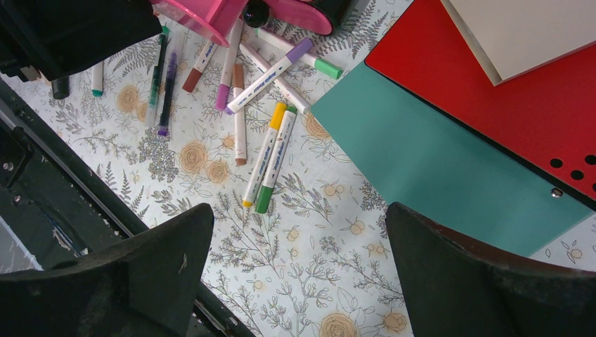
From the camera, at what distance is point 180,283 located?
109 mm

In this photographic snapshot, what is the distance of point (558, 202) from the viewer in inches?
9.53

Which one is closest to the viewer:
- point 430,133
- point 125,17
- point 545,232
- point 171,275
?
point 171,275

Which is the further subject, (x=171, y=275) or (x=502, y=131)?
(x=502, y=131)

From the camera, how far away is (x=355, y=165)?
0.31m

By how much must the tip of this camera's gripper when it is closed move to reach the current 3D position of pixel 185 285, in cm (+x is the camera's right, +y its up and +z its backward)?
(-4.3, -2.4, 3.6)

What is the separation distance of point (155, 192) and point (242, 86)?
17.6cm

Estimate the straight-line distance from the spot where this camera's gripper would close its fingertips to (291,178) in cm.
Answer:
18.6

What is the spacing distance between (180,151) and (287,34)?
0.20 m

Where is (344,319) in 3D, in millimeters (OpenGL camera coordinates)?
(43, -146, -299)

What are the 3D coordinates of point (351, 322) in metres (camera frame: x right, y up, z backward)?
(0.049, -0.148, -0.297)

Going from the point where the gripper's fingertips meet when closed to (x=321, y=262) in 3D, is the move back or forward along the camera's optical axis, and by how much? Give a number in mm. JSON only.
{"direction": "forward", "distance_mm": 163}

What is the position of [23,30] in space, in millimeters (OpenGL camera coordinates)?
(-164, 84, -178)

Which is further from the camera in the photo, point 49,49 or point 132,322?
point 49,49

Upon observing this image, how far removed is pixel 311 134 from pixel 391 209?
0.20m

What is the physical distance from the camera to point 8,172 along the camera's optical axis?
0.48 metres

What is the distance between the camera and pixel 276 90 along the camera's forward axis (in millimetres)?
354

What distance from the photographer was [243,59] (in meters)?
0.37

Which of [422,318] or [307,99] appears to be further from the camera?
[307,99]

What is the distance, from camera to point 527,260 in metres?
0.08

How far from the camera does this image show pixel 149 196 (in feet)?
1.29

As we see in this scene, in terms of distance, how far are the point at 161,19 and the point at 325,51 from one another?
253mm

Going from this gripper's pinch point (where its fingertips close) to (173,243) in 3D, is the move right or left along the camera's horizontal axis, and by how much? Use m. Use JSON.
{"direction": "left", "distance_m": 0.043}

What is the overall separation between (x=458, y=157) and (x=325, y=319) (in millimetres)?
203

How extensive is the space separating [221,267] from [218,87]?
219 millimetres

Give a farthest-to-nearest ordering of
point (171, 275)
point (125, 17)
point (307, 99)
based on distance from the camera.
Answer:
point (307, 99) > point (125, 17) > point (171, 275)

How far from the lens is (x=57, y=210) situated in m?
0.44
